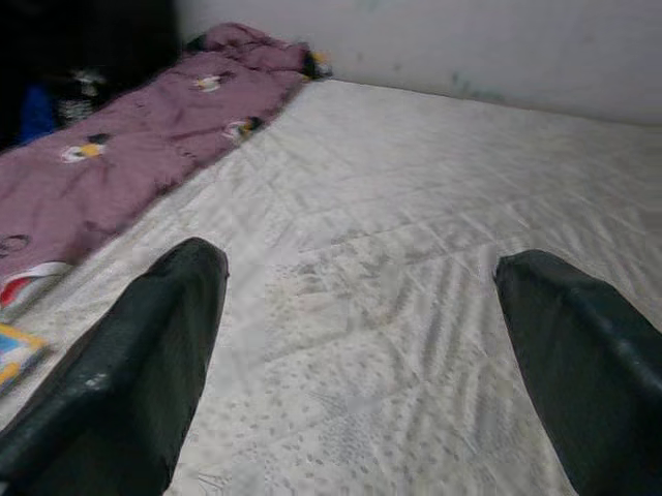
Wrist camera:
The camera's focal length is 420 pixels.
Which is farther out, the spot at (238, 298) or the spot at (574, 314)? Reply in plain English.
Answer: The farther one is the spot at (238, 298).
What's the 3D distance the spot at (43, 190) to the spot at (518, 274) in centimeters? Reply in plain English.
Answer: Approximately 87.8 cm.
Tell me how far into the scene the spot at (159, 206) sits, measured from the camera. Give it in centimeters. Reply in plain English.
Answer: It's about 76.0 cm away.
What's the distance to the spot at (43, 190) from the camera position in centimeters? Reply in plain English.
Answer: 76.1 cm, roughly.
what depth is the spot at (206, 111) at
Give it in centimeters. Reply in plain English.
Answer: It's 103.3 cm away.
